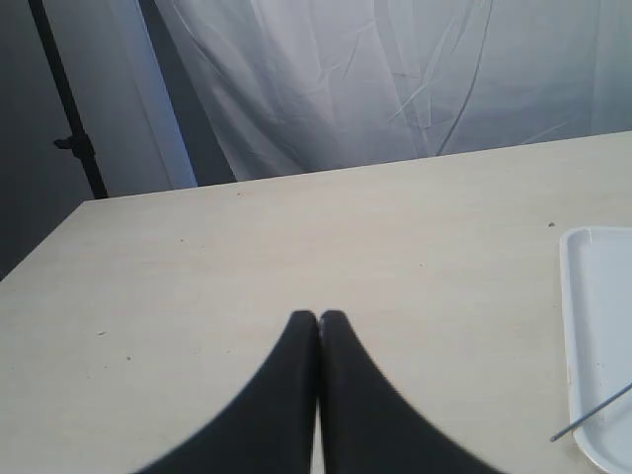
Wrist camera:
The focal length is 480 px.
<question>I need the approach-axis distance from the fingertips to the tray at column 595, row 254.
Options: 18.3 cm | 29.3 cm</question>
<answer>29.3 cm</answer>
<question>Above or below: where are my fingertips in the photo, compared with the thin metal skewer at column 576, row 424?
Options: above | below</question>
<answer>above</answer>
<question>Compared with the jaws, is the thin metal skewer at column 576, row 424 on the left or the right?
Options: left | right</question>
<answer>right</answer>
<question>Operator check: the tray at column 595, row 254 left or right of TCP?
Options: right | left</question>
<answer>right</answer>
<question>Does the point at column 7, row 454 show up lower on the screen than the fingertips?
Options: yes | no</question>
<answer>yes</answer>
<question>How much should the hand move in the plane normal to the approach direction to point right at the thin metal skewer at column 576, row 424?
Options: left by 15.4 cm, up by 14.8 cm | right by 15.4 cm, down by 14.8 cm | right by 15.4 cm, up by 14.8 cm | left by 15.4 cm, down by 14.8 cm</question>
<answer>right by 15.4 cm, down by 14.8 cm</answer>
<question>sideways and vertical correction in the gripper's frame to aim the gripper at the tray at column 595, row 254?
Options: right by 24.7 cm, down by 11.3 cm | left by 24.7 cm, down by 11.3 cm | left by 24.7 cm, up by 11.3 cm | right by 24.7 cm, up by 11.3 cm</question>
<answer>right by 24.7 cm, down by 11.3 cm</answer>
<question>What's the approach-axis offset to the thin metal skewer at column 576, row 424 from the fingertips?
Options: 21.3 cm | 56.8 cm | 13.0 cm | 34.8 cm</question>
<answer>13.0 cm</answer>
